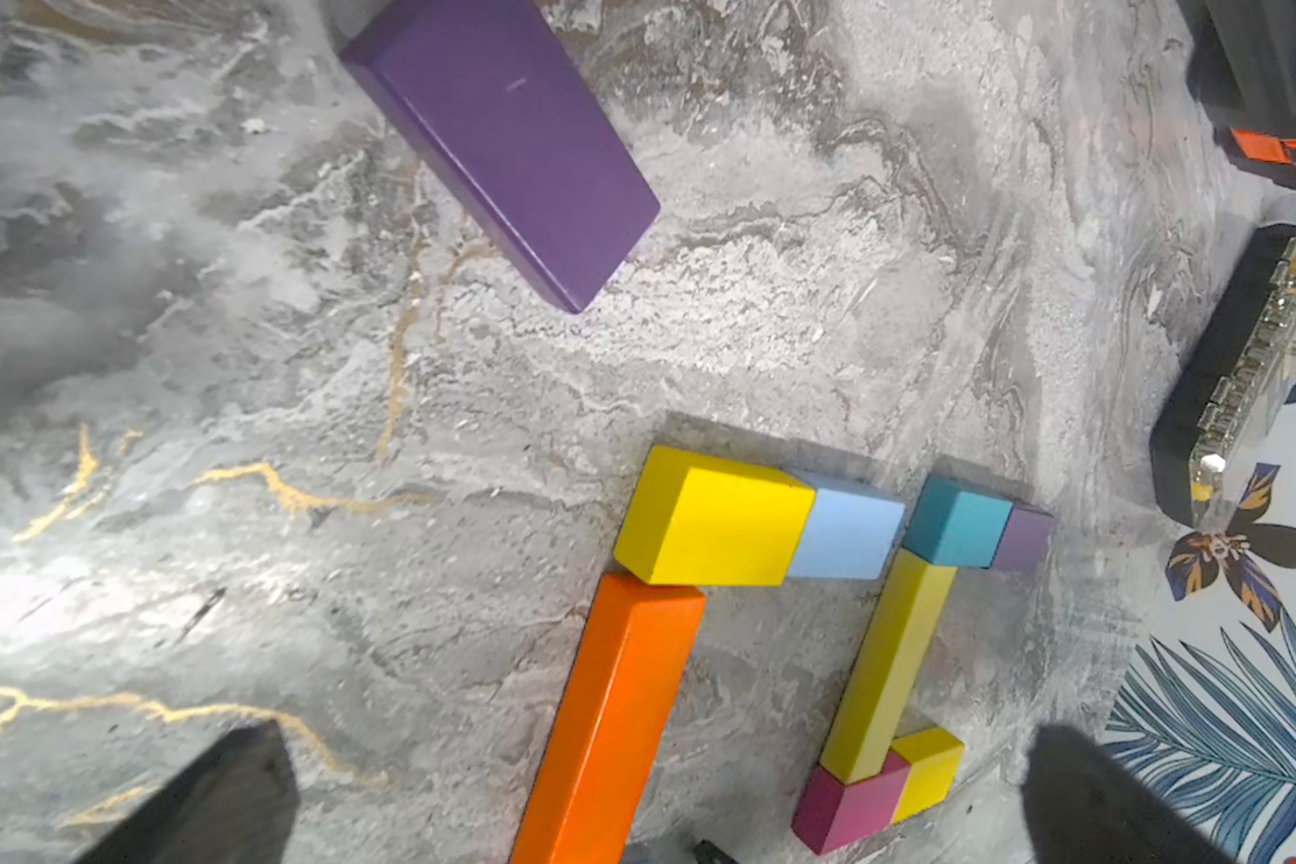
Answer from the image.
Does the yellow block at pixel (716, 518) measure less than 20 millimetres from side to side? True or false? False.
Estimate the distance that separates the yellow block at pixel (716, 518) and the purple block at pixel (459, 61). 125 millimetres.
Please determine how far apart the teal block at pixel (957, 522) and the orange block at pixel (639, 634) are. 169 millimetres.
